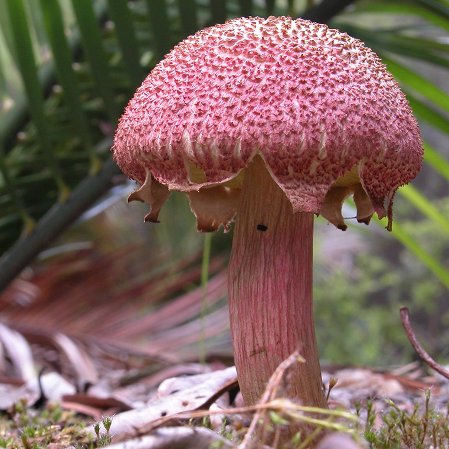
Depth-wise, the curled dry leaf @ (171, 403) or the mushroom: which comes first?
a. the mushroom b. the curled dry leaf
a
Can you estimate how wide the mushroom actually is?
a. 171 millimeters b. 105 millimeters
b
What's the distance from my viewpoint to the mushroom stem @ (271, 291)?
a. 934 millimeters b. 221 millimeters c. 454 millimeters
b
Estimate the mushroom stem @ (271, 291)'s real width, not how big it looks in the image.
a. 7 millimeters b. 25 millimeters c. 3 millimeters d. 13 millimeters
b
